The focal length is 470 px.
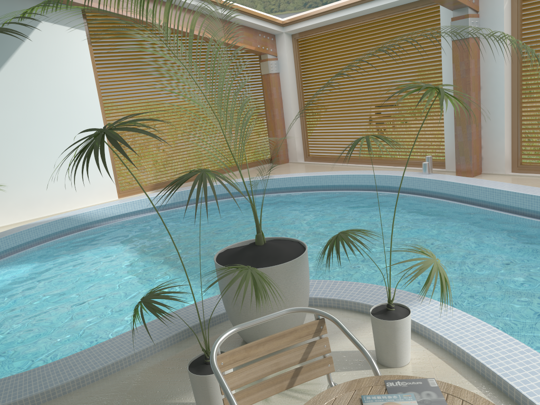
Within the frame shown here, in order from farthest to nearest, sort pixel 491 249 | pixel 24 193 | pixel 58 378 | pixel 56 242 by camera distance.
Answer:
pixel 24 193
pixel 56 242
pixel 491 249
pixel 58 378

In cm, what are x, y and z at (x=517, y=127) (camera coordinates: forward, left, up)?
(744, -394, 120)

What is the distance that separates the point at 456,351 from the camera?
2.88 metres

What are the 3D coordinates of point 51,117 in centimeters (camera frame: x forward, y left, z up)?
(853, 399, 154)

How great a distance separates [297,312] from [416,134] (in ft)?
25.6

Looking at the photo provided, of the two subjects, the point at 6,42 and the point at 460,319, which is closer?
the point at 460,319

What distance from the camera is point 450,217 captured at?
658 centimetres

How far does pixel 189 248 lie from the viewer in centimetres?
661

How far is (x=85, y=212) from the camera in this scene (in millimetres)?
8311

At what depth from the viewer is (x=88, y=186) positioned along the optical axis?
29.8 ft

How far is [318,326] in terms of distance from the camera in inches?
84.5

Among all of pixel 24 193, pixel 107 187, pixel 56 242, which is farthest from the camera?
pixel 107 187

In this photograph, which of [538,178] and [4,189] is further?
[4,189]

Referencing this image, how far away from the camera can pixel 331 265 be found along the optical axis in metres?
5.32

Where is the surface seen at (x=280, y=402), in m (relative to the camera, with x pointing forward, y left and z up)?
(2.67, -0.06, -1.14)

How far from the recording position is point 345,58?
33.5ft

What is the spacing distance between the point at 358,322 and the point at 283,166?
7992 millimetres

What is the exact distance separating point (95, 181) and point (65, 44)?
2571 millimetres

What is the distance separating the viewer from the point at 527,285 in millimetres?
4279

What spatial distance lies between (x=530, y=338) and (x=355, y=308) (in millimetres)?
1276

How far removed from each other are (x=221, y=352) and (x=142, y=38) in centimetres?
174

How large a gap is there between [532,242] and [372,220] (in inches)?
84.7

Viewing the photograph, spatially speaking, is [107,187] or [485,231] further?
[107,187]
